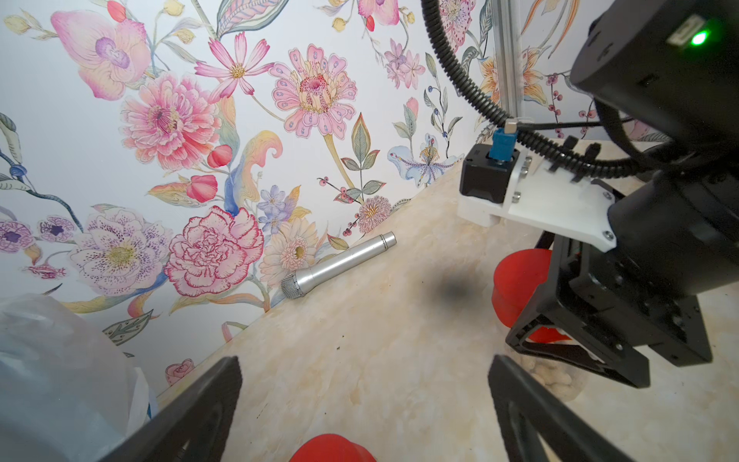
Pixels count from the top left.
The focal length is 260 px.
Operator: To center the white bag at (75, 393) on the gripper's axis, what sideways and vertical motion is required (centimetres)?
Robot: 20.5 cm left; 9.4 cm down
Operator: How far forward, along the gripper's axis, is the white bag from the tips of the jaws (centimetres)?
Robot: about 5.0 cm
